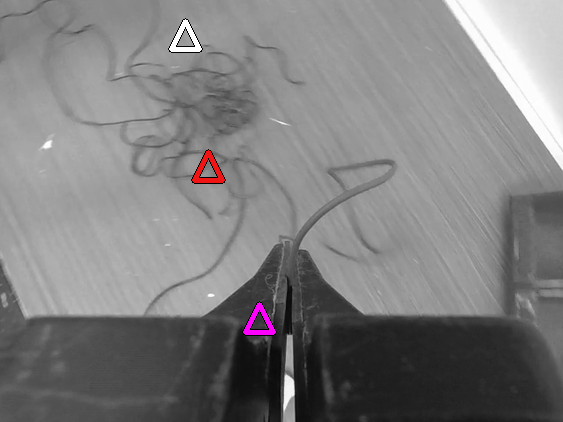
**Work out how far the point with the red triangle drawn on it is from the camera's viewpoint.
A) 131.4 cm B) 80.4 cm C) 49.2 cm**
C

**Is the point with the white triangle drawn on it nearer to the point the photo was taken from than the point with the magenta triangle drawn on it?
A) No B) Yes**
A

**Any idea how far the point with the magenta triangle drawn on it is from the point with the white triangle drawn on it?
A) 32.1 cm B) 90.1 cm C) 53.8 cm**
C

